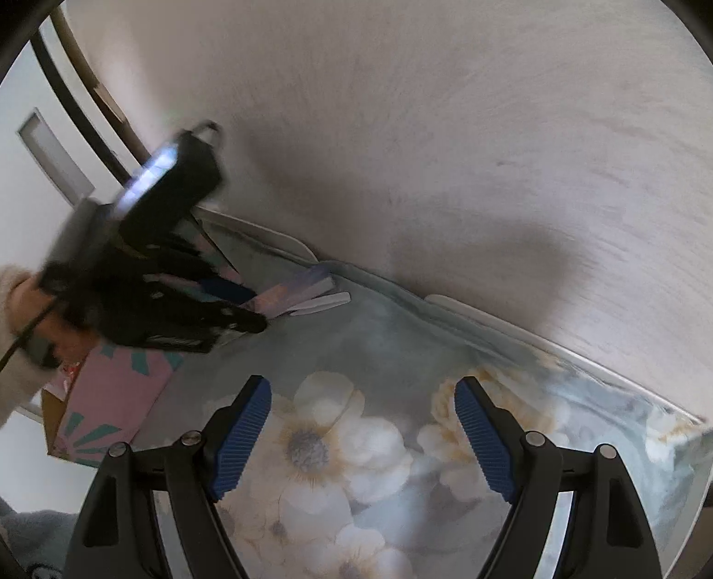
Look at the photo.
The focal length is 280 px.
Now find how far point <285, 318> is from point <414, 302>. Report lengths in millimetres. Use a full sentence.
The vector from point <414, 302> to point <285, 318> has a length of 114 millimetres.

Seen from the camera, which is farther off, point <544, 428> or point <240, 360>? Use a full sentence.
Ranking point <544, 428> and point <240, 360> by depth, the farther comes out as point <240, 360>.

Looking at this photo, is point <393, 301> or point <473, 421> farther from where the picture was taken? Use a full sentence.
Between point <473, 421> and point <393, 301>, the one that lies farther from the camera is point <393, 301>.

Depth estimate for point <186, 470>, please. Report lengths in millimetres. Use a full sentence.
Point <186, 470> appears at a camera distance of 57 millimetres.

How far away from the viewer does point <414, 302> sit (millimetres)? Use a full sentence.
Along the camera's viewing axis, point <414, 302> is 222 millimetres out.

